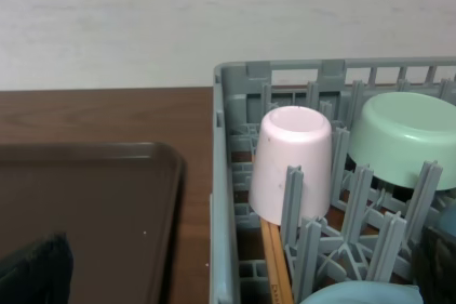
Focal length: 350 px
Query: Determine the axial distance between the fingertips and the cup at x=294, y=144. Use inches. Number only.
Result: 6.5
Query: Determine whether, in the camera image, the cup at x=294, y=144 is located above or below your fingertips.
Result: above
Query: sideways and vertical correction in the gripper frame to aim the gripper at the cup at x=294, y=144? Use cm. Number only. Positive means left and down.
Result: -4.2, 4.7
